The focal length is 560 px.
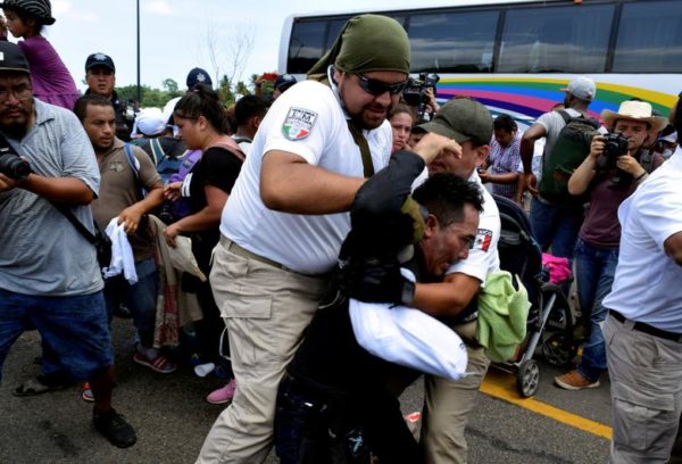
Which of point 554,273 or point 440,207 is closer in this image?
point 440,207

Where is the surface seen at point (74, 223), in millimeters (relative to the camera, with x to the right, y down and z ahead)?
(-1170, -37, 2477)

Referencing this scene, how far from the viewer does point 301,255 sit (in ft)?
6.18

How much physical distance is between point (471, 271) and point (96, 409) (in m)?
2.10

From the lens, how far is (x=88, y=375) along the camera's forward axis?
2.62m

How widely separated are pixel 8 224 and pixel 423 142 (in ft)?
5.77

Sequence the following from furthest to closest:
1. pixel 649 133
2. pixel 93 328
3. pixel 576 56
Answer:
1. pixel 576 56
2. pixel 649 133
3. pixel 93 328

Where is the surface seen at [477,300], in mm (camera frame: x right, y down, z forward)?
(494, 248, 2035)

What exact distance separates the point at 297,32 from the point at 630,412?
11.8 metres

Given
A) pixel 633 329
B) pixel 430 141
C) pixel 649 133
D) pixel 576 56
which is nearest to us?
pixel 430 141

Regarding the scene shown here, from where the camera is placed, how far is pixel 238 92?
1912 cm

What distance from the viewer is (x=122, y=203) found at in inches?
133

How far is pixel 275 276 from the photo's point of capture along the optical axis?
1934 mm

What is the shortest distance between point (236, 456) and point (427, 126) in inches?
58.7

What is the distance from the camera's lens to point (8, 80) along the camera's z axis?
7.18 feet

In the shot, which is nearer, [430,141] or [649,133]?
[430,141]

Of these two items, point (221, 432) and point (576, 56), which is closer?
point (221, 432)

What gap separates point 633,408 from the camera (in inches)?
80.0

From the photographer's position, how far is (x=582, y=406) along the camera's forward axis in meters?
3.42

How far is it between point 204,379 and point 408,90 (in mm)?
2505

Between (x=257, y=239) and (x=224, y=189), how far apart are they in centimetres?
98

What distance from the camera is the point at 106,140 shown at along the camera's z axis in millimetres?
3270

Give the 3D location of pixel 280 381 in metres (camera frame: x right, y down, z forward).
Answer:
(-0.20, 0.50, 1.87)
